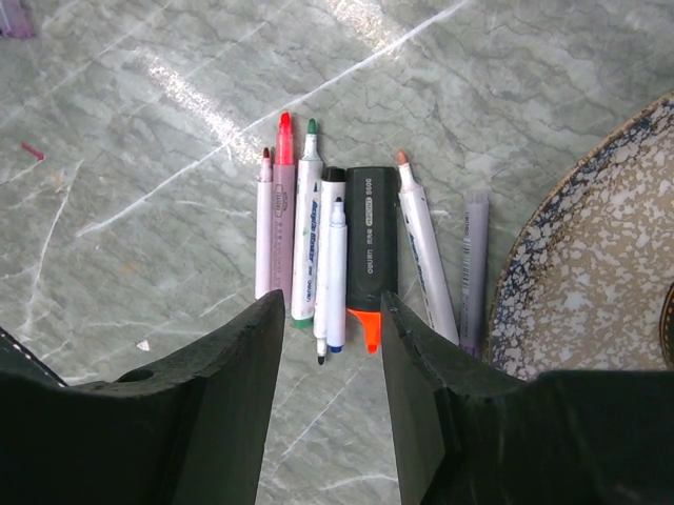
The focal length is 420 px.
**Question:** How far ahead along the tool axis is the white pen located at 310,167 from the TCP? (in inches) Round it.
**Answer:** Close to 3 in.

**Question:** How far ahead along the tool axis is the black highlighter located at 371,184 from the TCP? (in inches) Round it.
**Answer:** Close to 3 in.

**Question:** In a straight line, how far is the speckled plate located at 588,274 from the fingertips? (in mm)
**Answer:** roughly 129 mm

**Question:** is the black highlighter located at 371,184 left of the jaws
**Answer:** no

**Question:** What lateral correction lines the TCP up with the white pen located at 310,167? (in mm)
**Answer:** Just about 13 mm to the left.

